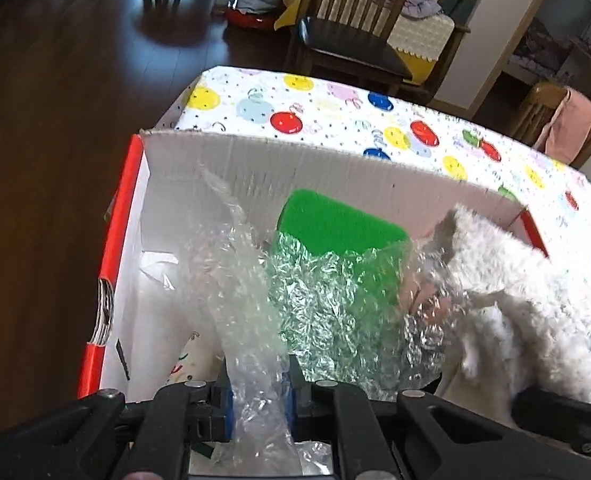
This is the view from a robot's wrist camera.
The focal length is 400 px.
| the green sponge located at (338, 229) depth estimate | 7.2 inches. |
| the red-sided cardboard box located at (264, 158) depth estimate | 8.7 inches. |
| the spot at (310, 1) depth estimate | 58.7 inches. |
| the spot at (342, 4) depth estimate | 59.0 inches. |
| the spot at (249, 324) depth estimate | 5.3 inches. |
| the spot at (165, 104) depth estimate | 59.3 inches. |
